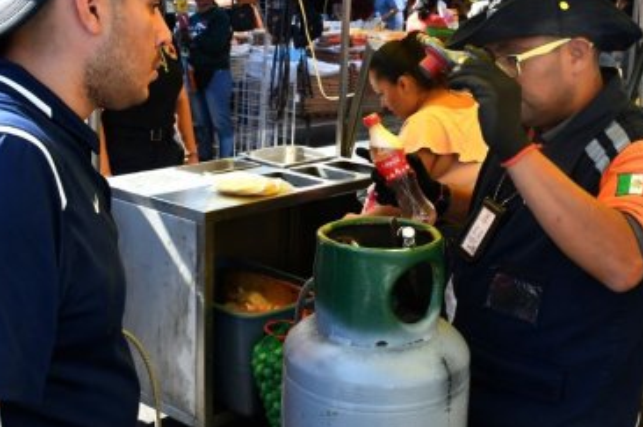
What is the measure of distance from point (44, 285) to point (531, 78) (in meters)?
1.34

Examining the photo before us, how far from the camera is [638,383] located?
2.30m

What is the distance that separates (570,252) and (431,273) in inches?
17.2

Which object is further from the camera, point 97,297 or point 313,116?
point 313,116

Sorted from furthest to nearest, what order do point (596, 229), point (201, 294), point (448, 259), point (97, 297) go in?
point (201, 294) > point (448, 259) > point (596, 229) > point (97, 297)

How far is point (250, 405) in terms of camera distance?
3969mm

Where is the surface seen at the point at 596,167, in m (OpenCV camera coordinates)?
(0.68, -0.11, 2.17)

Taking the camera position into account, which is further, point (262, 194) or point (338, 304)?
point (262, 194)

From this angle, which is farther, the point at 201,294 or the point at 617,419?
the point at 201,294

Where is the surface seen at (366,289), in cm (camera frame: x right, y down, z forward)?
(11, 19, 224)

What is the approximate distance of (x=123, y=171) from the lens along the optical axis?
18.4 ft

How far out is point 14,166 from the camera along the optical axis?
1347 mm

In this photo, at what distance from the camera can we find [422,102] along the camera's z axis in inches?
150

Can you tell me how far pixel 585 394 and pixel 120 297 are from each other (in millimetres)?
1223

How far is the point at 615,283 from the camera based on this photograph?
6.68 ft

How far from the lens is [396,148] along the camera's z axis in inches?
125

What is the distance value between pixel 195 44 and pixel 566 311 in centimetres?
684

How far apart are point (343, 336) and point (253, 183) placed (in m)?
1.69

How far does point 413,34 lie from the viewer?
3.87m

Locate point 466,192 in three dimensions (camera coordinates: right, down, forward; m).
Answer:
(0.59, -0.09, 3.64)

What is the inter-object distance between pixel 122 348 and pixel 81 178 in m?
0.34

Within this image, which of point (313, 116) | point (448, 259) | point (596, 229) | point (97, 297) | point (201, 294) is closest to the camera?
point (97, 297)

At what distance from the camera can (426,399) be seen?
2225 millimetres
